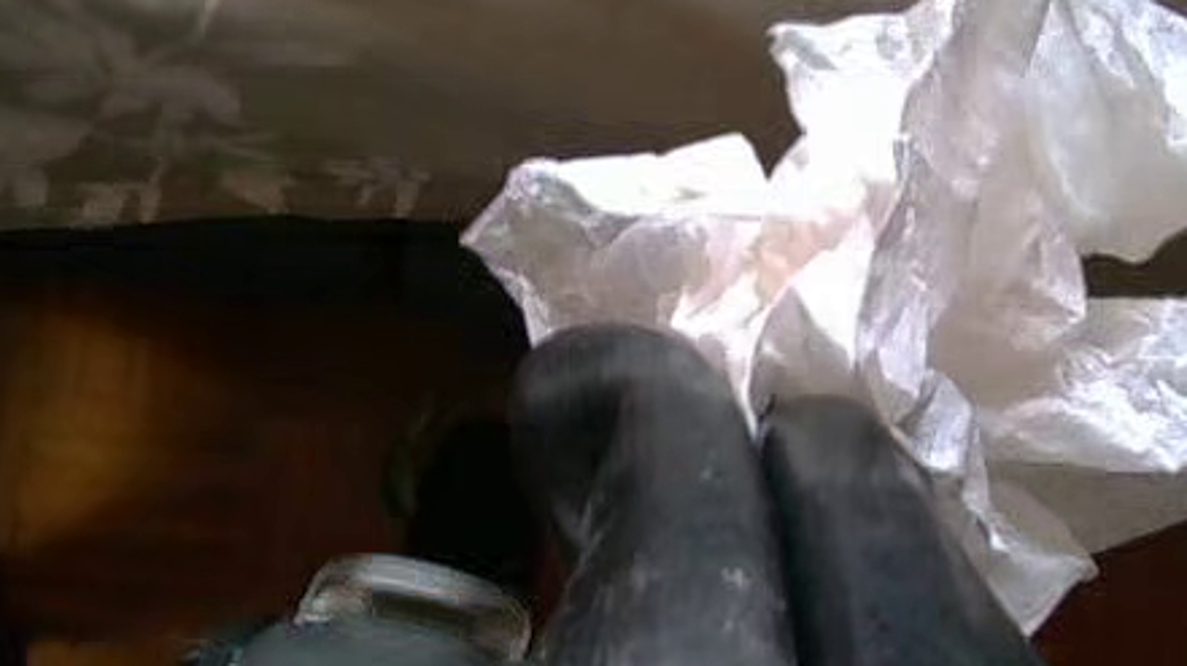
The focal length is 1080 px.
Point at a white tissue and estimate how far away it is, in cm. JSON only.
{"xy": [1021, 125], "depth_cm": 10.9}
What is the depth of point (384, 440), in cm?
68.8
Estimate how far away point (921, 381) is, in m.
0.10
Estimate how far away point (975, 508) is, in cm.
10.6
